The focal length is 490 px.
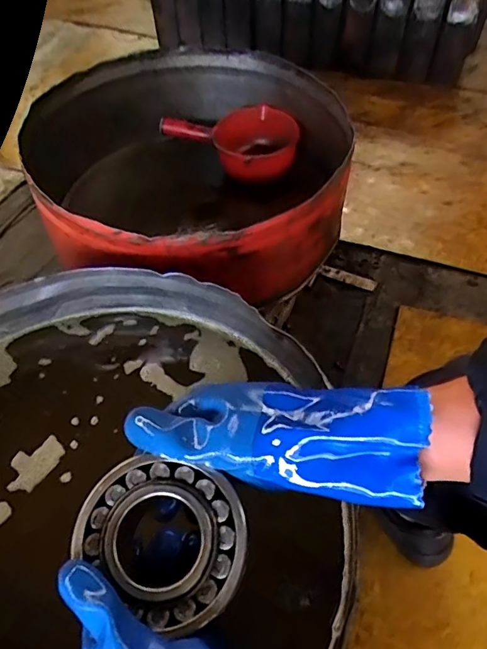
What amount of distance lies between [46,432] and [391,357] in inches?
24.40

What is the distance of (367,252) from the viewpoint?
104.7 centimetres

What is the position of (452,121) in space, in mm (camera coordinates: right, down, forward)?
(512, -500, 1191)

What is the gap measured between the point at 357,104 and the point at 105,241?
90.7 centimetres

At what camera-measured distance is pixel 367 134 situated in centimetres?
124.6

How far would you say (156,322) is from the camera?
675mm

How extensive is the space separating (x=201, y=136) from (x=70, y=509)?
2.386ft

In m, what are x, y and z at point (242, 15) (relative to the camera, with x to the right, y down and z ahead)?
(-0.003, -0.954, 1.496)

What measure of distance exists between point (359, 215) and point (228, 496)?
2.931 feet

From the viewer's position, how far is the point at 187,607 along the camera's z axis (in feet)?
0.98

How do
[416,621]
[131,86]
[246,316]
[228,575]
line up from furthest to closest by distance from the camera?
[131,86] → [416,621] → [246,316] → [228,575]

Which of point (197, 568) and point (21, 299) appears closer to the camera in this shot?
point (197, 568)

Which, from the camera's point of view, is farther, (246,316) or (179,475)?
(246,316)

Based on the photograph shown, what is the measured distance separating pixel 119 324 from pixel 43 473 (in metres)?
0.22

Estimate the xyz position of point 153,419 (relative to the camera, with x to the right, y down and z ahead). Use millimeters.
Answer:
(-64, 68, 349)

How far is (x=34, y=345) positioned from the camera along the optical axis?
2.128 feet

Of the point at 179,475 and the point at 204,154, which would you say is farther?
the point at 204,154

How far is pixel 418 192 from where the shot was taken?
110.6 cm

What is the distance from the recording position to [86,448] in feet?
1.83

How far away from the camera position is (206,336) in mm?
654

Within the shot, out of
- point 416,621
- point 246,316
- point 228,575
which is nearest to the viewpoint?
point 228,575

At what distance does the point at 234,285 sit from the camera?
0.74 m

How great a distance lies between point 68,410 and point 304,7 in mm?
1356
